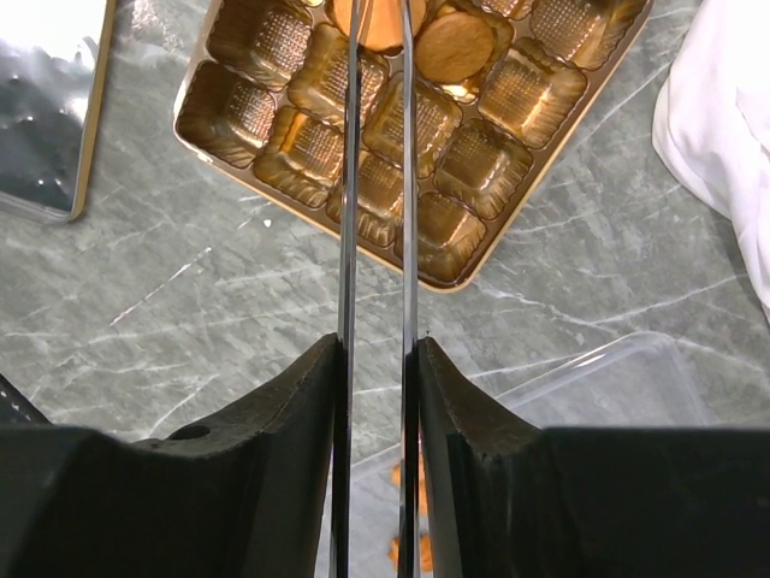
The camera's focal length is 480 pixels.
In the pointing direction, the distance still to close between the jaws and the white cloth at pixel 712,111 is 6.2 in.
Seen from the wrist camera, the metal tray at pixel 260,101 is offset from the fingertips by 2.8 in left.
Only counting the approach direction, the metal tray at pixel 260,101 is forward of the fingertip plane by 6.6 in.
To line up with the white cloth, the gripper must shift right.
